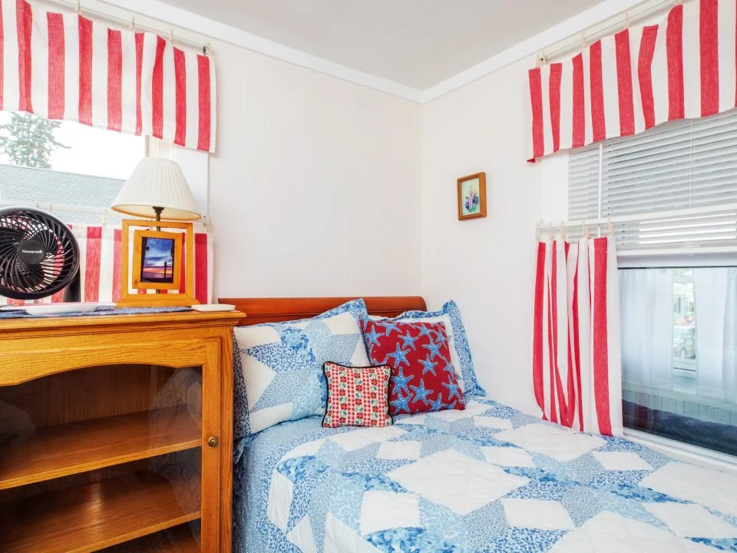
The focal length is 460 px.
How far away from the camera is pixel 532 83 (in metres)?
2.22

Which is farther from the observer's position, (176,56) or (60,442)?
(176,56)

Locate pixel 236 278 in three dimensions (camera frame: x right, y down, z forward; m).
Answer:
(-0.64, 0.01, 2.20)

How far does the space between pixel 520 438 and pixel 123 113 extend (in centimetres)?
206

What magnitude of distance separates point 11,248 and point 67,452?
0.61 metres

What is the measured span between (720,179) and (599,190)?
0.43 meters

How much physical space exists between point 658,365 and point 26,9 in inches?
113

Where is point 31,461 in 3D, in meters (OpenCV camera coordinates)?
(-0.94, 0.52, 1.27)

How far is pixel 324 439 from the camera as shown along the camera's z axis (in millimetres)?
1640

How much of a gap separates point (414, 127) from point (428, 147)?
16 cm

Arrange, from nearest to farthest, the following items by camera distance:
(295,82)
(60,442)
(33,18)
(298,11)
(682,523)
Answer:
1. (682,523)
2. (60,442)
3. (33,18)
4. (298,11)
5. (295,82)

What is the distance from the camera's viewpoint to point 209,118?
2.08 metres

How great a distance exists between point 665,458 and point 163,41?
8.39ft

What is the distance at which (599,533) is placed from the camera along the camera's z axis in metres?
1.10

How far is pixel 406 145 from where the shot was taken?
2.87 meters

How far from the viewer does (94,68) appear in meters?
1.83

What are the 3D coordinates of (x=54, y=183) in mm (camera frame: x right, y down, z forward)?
(-1246, -366, 1801)

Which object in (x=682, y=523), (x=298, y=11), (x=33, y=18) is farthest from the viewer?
(x=298, y=11)

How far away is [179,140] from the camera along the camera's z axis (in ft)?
6.55

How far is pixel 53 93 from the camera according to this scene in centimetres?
174

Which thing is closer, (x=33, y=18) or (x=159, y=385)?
(x=159, y=385)

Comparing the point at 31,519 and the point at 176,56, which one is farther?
the point at 176,56

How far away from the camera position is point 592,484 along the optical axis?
1.37 m
